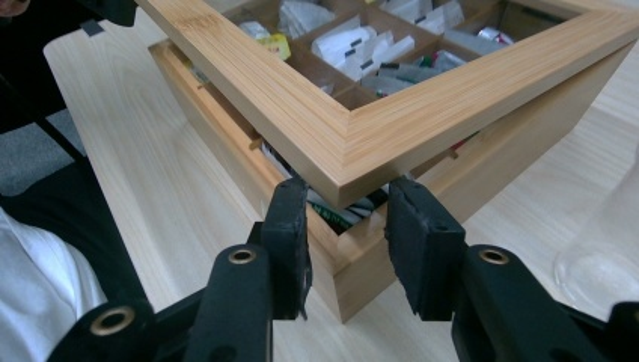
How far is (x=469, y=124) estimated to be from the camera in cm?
11.1

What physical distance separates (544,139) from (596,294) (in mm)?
97

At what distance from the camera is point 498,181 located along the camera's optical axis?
0.660ft

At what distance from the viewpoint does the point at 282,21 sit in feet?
0.82

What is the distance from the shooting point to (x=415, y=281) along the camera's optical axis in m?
0.08

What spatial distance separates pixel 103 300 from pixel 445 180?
24.5cm

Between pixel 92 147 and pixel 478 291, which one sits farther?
pixel 92 147

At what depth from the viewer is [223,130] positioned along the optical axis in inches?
7.09

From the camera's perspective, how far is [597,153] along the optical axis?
23.5 centimetres

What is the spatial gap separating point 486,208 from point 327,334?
13.0 cm

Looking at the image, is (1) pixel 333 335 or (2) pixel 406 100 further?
(1) pixel 333 335

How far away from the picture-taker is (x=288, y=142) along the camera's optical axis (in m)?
0.10

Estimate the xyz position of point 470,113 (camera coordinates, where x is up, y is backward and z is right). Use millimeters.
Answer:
(22, -108, 50)

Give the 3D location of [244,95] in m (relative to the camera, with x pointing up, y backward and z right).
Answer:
(0.031, -0.120, -0.027)

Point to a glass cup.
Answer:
(603, 264)

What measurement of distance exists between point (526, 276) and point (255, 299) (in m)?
0.05

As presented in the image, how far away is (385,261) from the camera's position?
0.505ft

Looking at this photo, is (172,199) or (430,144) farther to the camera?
(172,199)
